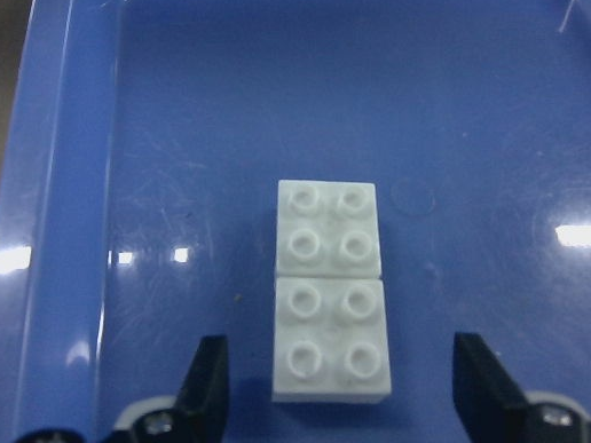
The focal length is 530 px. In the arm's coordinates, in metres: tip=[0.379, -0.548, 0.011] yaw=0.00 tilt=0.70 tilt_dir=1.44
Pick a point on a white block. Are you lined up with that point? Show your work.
White block: at (332, 354)
Where the gripper would land if lowered vertically: (339, 360)
Error right in the picture ≈ -0.004 m
Error up in the picture ≈ -0.001 m
Picture right, in the arm's axes = (cos(yaw), sin(yaw)) = (cos(0.00), sin(0.00)) = (1.000, 0.000)
Picture up, in the arm's axes = (-sin(yaw), cos(yaw)) = (0.000, 1.000)
Move = error right · picture right + error up · picture up = -0.004 · (1.000, 0.000) + (-0.001) · (0.000, 1.000) = (-0.004, -0.001) m
New position = tip + move = (0.379, -0.548) + (-0.004, -0.001) = (0.375, -0.549) m
Distance to move = √((-0.004)² + (-0.001)²) = 0.004 m
Lined up (within 0.02 m)? 0.004 < 0.02, so yes
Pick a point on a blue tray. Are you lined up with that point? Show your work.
Blue tray: at (456, 54)
Where the gripper would land if lowered vertically: (339, 360)
Error right in the picture ≈ 0.059 m
Error up in the picture ≈ 0.131 m
Picture right, in the arm's axes = (cos(yaw), sin(yaw)) = (cos(0.00), sin(0.00)) = (1.000, 0.000)
Picture up, in the arm's axes = (-sin(yaw), cos(yaw)) = (0.000, 1.000)
Move = error right · picture right + error up · picture up = 0.059 · (1.000, 0.000) + 0.131 · (0.000, 1.000) = (0.059, 0.131) m
New position = tip + move = (0.379, -0.548) + (0.059, 0.131) = (0.438, -0.417) m
Distance to move = √(0.059² + 0.131²) = 0.144 m
Lined up (within 0.02 m)? 0.144 ≥ 0.02, so no
